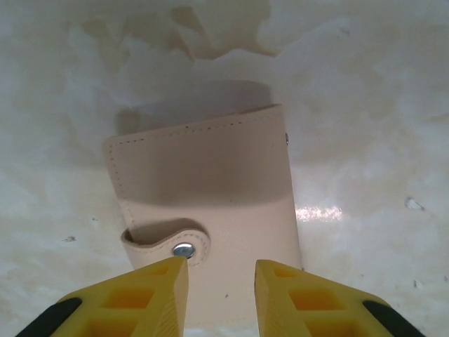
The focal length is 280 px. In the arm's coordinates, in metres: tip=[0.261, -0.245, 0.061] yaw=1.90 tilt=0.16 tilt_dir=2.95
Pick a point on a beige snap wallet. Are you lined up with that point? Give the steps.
Beige snap wallet: pixel (205, 194)
Spot straight below the gripper: (217, 228)
Error right in the picture ~ -0.005 m
Error up in the picture ~ 0.016 m
Picture right, in the arm's axes = (cos(yaw), sin(yaw)) = (cos(1.90), sin(1.90)) = (-0.323, 0.946)
Picture up, in the arm's axes = (-sin(yaw), cos(yaw)) = (-0.946, -0.323)
Move = error right * picture right + error up * picture up = -0.005 * (-0.323, 0.946) + 0.016 * (-0.946, -0.323) = (-0.014, -0.010) m
New position = tip + move = (0.261, -0.245) + (-0.014, -0.010) = (0.247, -0.255) m
Length of the move = sqrt((-0.014)**2 + (-0.010)**2) = 0.017 m
Lined up (within 0.02 m)? 0.017 < 0.02, so yes
